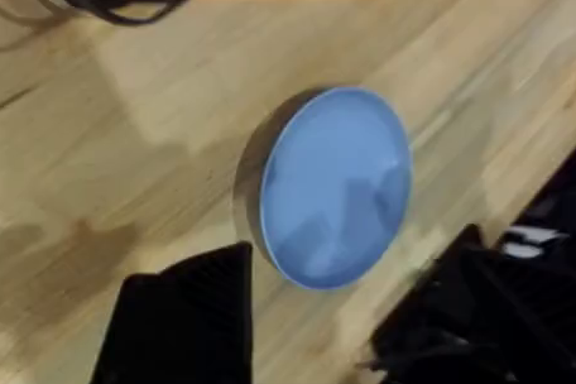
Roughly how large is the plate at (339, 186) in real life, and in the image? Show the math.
Physical span ≈ 17.9 cm
Edges: (292, 281), (376, 93)
Span in the image = sqrt((376 - 292)^2 + (281 - 93)^2) = 206 px
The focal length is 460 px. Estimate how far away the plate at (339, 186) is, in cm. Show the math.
Depth = focal length * physical span / span in the image = 460 * 17.9 / 206 = 40.0 cm
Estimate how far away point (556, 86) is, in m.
0.631
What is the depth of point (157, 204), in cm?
32.7
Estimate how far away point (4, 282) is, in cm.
28.1
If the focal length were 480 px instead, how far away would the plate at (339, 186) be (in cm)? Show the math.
Depth = focal length * physical span / span in the image = 480 * 17.9 / 206 = 41.7 cm
